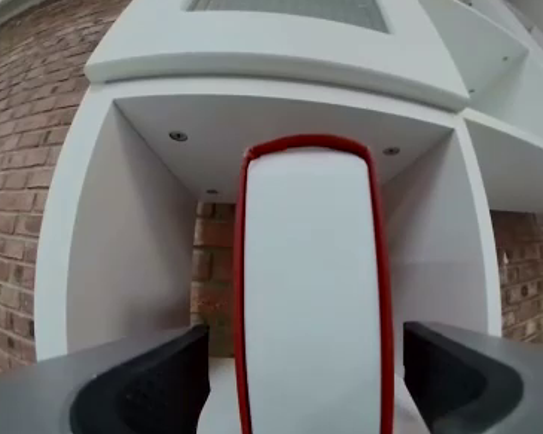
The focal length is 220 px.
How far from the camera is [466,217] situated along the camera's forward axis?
12.4cm

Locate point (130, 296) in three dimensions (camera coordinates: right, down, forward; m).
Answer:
(-0.116, 0.063, 0.167)

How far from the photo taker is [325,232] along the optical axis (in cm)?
6.6

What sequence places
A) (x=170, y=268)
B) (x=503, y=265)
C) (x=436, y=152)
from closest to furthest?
1. (x=436, y=152)
2. (x=170, y=268)
3. (x=503, y=265)

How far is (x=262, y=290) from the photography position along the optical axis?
6.5cm

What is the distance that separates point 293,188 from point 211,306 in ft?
1.20

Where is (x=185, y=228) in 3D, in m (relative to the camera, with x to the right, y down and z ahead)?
(-0.114, 0.014, 0.294)

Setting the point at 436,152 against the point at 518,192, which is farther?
the point at 518,192

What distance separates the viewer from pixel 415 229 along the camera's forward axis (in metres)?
0.19

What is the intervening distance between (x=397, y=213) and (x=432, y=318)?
114mm

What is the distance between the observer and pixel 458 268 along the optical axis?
0.13 metres

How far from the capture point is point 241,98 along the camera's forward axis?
13.9 cm

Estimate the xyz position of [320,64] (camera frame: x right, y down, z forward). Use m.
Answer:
(0.029, -0.100, 0.128)

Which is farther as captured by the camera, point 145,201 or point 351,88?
point 145,201

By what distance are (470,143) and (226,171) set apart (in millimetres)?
235

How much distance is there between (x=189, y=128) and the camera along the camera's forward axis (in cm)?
17.0

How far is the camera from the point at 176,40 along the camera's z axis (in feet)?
0.42

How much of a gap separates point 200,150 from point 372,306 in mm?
194

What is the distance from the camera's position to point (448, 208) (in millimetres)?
143

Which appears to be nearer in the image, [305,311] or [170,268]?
[305,311]

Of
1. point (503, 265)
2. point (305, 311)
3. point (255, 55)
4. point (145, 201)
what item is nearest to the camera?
point (305, 311)

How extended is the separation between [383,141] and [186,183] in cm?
22.4

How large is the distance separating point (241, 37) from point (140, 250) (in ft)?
0.60
